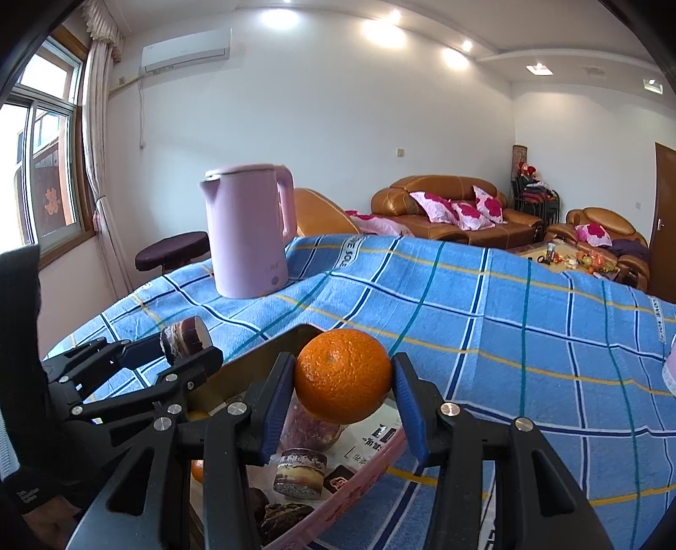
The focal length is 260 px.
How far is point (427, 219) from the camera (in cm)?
213.7
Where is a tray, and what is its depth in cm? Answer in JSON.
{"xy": [240, 373], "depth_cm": 22.3}
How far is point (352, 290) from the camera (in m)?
0.385
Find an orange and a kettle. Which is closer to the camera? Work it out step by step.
Orange: pixel (343, 369), depth ≈ 10.4 cm
Kettle: pixel (247, 199), depth ≈ 35.6 cm
Comparison: 10.4 < 35.6
Closer to the camera: orange
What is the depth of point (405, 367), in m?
0.103
